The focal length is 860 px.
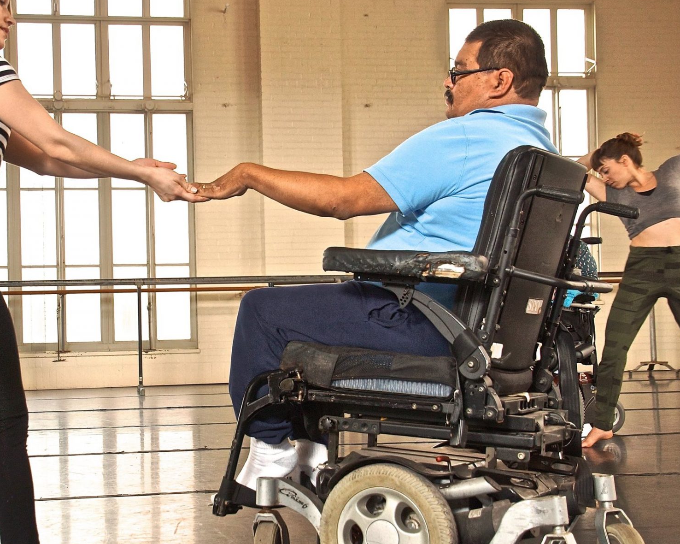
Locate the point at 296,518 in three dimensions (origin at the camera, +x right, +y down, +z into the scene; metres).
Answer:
(-0.13, 0.77, 2.68)

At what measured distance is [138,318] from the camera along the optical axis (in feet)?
23.8

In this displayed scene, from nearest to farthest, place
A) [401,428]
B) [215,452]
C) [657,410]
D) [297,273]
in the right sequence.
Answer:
1. [401,428]
2. [215,452]
3. [657,410]
4. [297,273]

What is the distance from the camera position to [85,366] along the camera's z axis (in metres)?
7.98

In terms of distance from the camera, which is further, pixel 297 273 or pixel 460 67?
pixel 297 273

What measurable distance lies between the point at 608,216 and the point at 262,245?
3.40 metres

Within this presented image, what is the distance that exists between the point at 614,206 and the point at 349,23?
6.88 m

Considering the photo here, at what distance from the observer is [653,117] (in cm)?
889

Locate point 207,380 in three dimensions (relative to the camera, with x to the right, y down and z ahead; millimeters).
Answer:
(-1262, 1030, 8163)

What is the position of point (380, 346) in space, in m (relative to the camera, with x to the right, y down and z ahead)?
(0.09, 0.16, 1.82)

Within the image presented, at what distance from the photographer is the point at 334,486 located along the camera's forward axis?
1.81 meters

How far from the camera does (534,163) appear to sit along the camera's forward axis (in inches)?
68.8

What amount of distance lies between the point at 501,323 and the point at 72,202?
7067mm

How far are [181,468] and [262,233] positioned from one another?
189 inches

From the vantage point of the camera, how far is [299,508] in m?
1.86

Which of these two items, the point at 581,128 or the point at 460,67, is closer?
the point at 460,67

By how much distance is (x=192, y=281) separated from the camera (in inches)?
291

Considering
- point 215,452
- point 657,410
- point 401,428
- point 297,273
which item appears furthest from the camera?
point 297,273

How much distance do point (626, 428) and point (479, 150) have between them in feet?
9.99

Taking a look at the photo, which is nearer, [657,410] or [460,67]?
[460,67]

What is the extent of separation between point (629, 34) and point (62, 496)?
7.80 m

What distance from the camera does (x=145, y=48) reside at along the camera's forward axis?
8278 mm

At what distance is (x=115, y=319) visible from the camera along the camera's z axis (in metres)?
8.17
